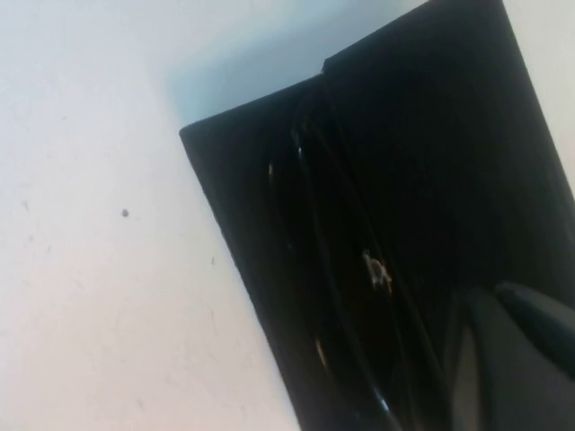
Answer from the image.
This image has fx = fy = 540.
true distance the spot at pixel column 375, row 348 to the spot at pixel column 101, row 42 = 19.1 cm
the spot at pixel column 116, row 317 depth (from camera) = 25.9 cm
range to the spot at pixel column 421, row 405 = 24.6 cm
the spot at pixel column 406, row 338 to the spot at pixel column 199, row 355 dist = 9.6 cm
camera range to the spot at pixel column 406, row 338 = 24.4 cm
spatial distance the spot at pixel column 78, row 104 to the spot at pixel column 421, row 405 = 21.1 cm
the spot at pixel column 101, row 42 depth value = 25.9 cm
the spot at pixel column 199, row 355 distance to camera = 25.9 cm
